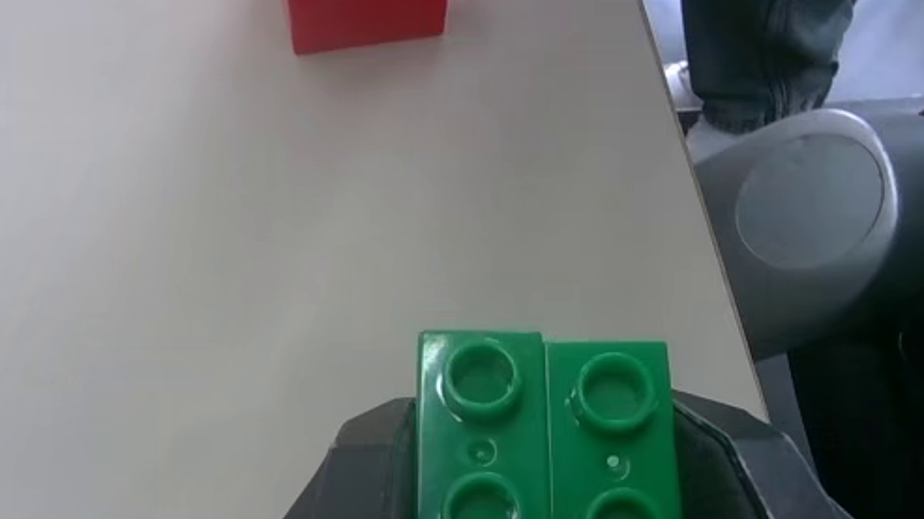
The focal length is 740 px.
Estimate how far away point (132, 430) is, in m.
0.11
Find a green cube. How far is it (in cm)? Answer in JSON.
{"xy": [480, 400], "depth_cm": 9.1}
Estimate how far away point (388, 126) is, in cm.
14.4
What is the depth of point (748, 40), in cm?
91.4
